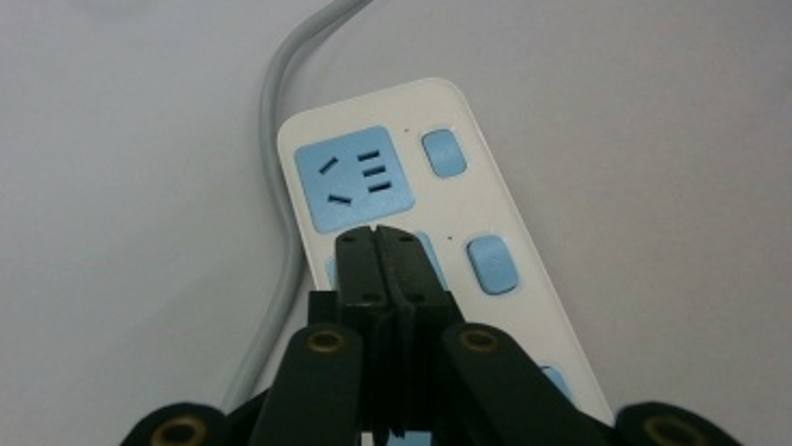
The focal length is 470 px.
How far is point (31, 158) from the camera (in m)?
0.208
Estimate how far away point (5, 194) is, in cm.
20.2
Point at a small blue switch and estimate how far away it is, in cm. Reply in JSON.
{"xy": [442, 145], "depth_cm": 16.5}
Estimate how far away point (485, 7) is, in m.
0.223
